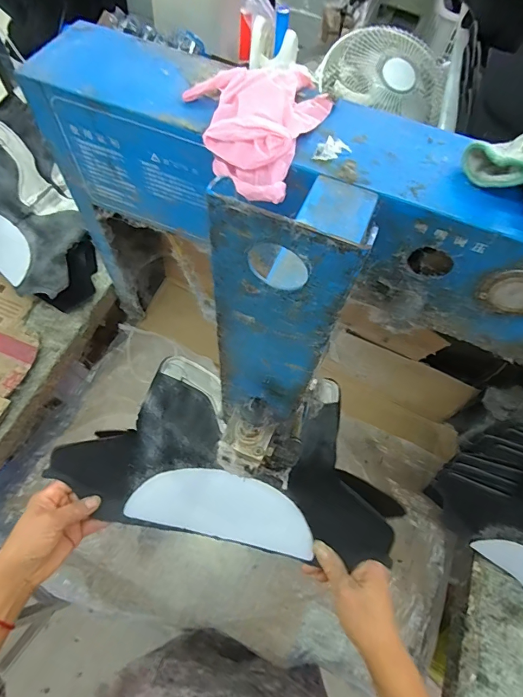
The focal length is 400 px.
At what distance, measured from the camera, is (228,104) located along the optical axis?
34.6 centimetres

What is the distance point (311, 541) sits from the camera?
0.42m

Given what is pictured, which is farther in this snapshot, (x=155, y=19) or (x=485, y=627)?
(x=155, y=19)

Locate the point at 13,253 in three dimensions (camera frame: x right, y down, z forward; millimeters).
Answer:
(-417, -159, 666)

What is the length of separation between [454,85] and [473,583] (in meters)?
0.67

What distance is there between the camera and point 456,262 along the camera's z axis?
1.168 ft

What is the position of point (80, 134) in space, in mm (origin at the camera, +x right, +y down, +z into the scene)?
(-187, -221, 407)

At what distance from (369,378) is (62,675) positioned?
1080mm

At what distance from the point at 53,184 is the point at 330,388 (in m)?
0.61

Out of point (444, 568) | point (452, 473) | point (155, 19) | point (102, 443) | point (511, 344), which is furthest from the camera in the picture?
point (155, 19)

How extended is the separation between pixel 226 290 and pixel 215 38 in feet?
3.02

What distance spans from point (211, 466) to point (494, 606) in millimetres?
425

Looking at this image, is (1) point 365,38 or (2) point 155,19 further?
(2) point 155,19

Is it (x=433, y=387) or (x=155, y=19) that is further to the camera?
(x=155, y=19)

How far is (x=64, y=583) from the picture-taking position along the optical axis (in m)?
0.56

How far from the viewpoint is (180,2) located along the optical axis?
0.80 m

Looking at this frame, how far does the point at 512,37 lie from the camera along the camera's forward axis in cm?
50.4

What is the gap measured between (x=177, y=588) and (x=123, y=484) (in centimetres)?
23.4

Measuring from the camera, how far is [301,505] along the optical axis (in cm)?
43.9

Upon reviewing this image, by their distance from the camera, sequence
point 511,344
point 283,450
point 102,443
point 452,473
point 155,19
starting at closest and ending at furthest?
point 283,450
point 511,344
point 102,443
point 452,473
point 155,19

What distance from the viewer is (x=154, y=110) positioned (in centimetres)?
35.8

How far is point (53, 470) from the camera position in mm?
436

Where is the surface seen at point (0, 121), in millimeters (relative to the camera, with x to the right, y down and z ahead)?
(-432, -376, 655)
